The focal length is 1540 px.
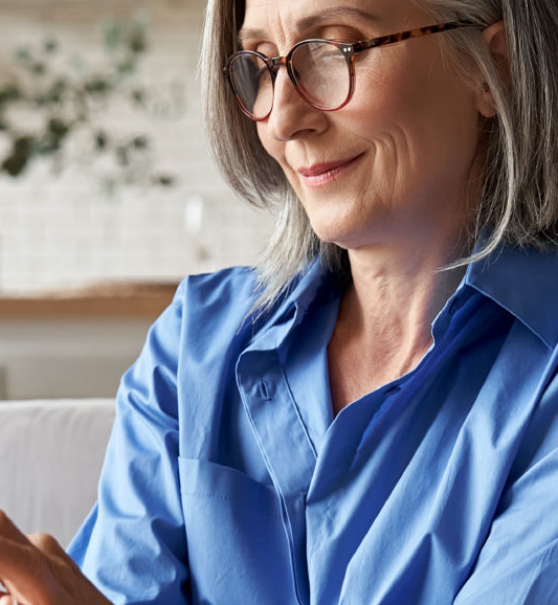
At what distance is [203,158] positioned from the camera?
611cm

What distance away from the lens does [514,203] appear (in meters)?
1.34

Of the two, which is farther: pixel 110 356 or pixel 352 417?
pixel 110 356

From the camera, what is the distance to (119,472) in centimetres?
139

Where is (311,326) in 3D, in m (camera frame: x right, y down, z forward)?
(0.03, 0.02, 1.42)

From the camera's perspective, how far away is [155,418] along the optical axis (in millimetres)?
1402

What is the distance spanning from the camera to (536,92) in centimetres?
133

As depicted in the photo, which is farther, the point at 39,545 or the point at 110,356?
the point at 110,356

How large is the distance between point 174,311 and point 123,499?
7.7 inches

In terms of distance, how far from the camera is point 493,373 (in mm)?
1258

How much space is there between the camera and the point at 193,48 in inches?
240

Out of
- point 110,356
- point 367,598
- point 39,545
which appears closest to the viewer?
point 39,545

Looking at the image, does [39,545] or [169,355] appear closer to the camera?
[39,545]

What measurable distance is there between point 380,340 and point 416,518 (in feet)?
0.69

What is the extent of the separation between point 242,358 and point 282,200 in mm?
238

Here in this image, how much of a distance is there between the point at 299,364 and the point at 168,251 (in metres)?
4.73

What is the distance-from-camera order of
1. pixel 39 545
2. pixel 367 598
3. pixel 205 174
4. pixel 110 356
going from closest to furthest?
pixel 39 545, pixel 367 598, pixel 110 356, pixel 205 174

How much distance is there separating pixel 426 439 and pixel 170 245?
4.86m

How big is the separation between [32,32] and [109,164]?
0.61 m

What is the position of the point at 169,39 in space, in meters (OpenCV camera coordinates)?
(-0.44, -1.05, 6.12)

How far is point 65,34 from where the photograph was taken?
611 cm

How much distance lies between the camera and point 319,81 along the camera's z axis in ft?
4.31

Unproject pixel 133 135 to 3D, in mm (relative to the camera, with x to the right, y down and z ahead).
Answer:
(-569, -654, 5995)
